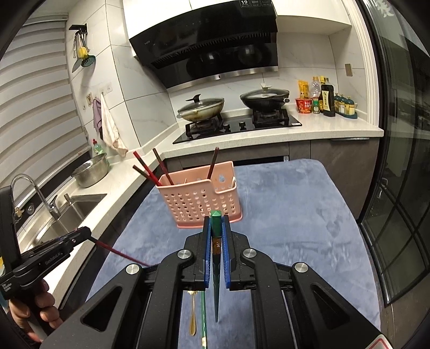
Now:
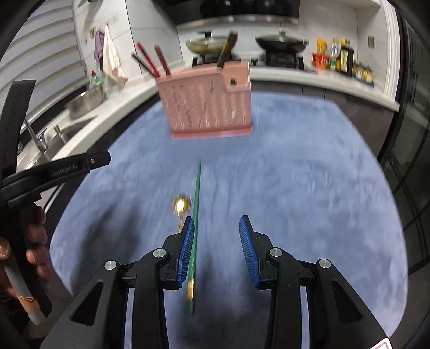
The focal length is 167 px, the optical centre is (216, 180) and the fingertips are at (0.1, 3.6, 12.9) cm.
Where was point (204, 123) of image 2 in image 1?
[202, 217]
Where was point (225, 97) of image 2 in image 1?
[216, 198]
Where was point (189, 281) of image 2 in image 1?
[202, 337]
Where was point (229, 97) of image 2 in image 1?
[219, 197]
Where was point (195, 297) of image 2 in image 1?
[207, 346]
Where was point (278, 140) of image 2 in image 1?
[264, 222]
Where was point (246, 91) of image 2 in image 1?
[233, 190]
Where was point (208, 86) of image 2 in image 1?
[201, 192]
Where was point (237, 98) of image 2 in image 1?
[226, 196]
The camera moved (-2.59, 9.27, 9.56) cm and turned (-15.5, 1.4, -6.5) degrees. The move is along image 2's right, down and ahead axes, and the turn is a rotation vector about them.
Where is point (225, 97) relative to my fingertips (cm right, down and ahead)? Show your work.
Same point in image 1: (216, 198)
Lens distortion: too large to triangulate
Estimated depth ≈ 28.7 cm
Right of the camera ≈ 1.8 cm
Down from the camera ≈ -15.8 cm
From the fingertips = (right, down, depth) - fingertips = (1.8, -15.8, 28.7) - (0.1, 3.6, 12.9) = (1.7, -19.4, 15.8) cm
Between the fingers? no
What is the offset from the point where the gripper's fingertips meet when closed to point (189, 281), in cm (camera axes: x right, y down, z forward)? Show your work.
Same point in image 1: (202, 337)
Lens distortion: too large to triangulate
Estimated depth ≈ 16.4 cm
Right of the camera ≈ -3.1 cm
Down from the camera ≈ 11.5 cm
From the fingertips = (right, down, depth) - fingertips = (-3.1, 11.5, 16.4) - (0.1, 3.6, 12.9) = (-3.2, 7.9, 3.5) cm
Between the fingers? no
